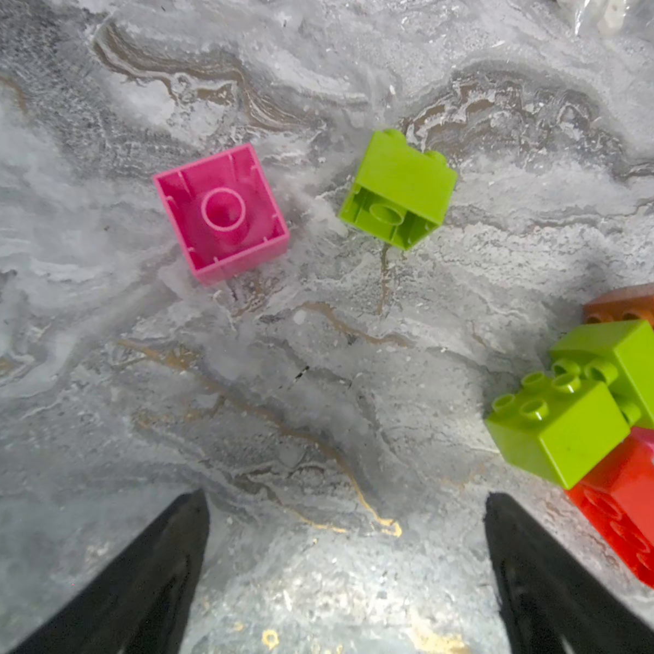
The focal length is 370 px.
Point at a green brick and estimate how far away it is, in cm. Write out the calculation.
Pixel: (395, 205)
Opposite edges: (358, 172), (447, 210)
Apparent span = sqrt((447 - 358)^2 + (210 - 172)^2) = 97 px
Actual span: about 3.1 cm
Depth = focal length * actual span / apparent span = 370 * 3.1 / 97 = 11.8 cm
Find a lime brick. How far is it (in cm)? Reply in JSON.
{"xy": [558, 425], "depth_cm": 11.9}
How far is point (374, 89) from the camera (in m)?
0.156
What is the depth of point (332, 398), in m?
0.137
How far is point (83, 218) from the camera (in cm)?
12.7
